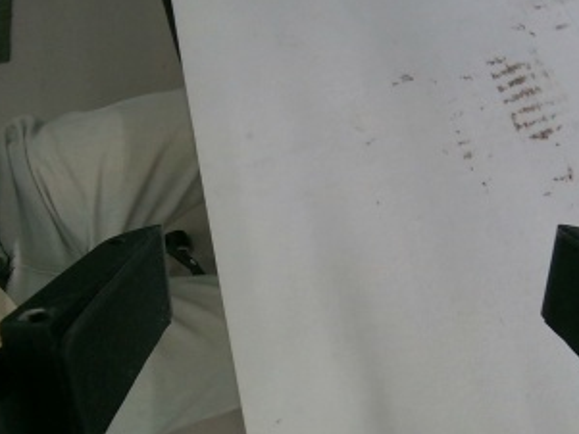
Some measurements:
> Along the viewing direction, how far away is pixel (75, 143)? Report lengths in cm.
46.2 centimeters.
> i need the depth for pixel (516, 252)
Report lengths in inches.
10.1 inches.
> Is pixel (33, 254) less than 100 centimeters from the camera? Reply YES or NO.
YES.
